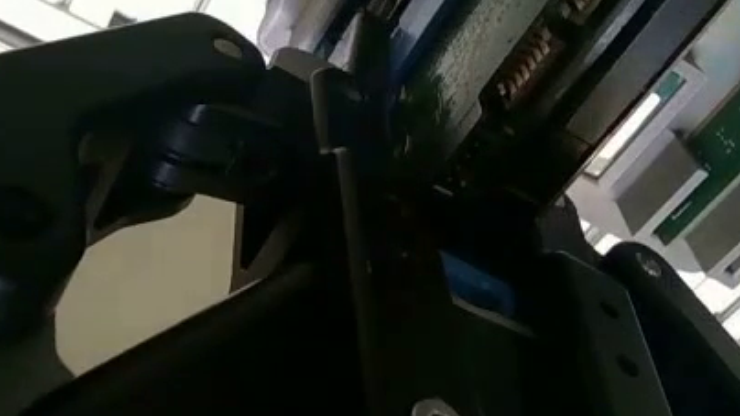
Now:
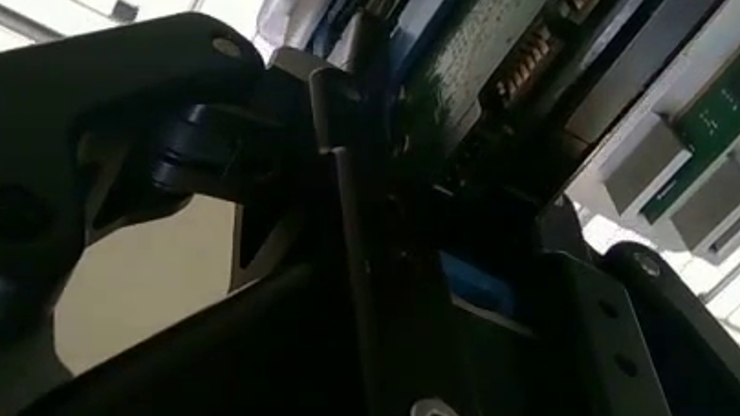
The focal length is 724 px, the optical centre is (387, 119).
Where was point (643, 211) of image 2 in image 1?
[657, 232]
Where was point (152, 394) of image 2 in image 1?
on the gripper
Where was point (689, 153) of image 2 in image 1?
[705, 172]
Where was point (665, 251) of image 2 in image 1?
[678, 270]
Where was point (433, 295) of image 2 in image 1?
on the gripper
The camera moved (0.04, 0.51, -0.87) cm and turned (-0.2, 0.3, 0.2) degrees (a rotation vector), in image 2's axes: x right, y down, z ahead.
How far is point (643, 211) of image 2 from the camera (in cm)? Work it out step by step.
In image 1: (657, 232)
Lens distortion: small
Without the rotation = (657, 232) rotated by (0.2, -0.3, -0.2) degrees = (653, 228)
Disparity in y = 228 - 211 = 17 px
Pixels from centre = 228 - 119 = 109 px
Depth = (focal length * move down - pixels from centre * move ahead) / disparity = (724 * 0.51 - 109 * (-0.87)) / 17 = (369.24 - (-94.83)) / 17 = 464.07 / 17 = 27.3 cm
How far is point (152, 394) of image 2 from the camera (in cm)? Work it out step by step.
In image 1: it moves with the camera, so can't triangulate
Depth by eye: about 6.2 cm
